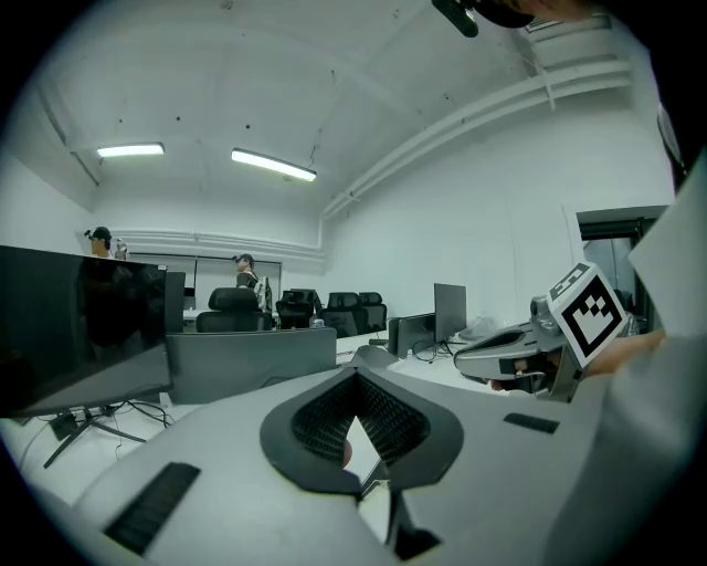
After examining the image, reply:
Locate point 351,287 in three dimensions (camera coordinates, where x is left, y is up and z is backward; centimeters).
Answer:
(2.0, -6.5, -306.9)

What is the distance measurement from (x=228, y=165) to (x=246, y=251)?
5.473 feet

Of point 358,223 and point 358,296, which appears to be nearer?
point 358,296

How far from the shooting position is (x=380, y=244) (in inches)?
99.78

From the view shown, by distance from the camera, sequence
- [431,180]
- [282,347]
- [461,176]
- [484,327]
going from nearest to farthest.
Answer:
[282,347] → [484,327] → [461,176] → [431,180]

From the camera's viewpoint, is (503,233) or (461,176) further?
(461,176)

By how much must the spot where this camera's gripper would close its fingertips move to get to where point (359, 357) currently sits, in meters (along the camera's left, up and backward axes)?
(-0.027, -0.334, -0.729)

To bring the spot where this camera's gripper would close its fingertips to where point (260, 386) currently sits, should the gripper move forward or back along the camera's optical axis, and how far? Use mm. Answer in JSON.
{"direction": "forward", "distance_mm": 392}

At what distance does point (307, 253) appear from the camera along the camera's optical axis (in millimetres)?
3582

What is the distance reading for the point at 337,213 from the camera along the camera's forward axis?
3.604m

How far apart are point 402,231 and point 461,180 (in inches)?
38.48

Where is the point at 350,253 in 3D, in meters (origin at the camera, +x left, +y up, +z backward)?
(0.042, 0.590, -3.146)

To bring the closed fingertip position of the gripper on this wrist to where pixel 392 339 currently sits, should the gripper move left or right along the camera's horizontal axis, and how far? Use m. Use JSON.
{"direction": "right", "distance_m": 0.226}

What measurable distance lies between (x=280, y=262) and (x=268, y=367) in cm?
339.5

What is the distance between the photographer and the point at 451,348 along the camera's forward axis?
106.9 centimetres

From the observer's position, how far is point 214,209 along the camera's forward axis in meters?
2.431

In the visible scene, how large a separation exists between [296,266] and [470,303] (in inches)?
132.10

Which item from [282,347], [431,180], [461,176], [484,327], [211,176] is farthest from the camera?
[211,176]

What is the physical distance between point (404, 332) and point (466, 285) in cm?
106.6

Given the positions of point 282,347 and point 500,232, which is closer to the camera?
point 282,347

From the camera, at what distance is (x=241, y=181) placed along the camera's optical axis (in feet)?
8.660

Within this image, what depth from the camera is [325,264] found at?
3930mm

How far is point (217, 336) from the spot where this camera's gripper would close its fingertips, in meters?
0.567

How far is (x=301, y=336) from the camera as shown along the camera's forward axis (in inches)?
23.71

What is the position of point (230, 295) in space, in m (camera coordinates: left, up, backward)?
(0.892, -0.082, -1.053)

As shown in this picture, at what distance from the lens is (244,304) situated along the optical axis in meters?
1.099

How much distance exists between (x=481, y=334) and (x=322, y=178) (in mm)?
3430
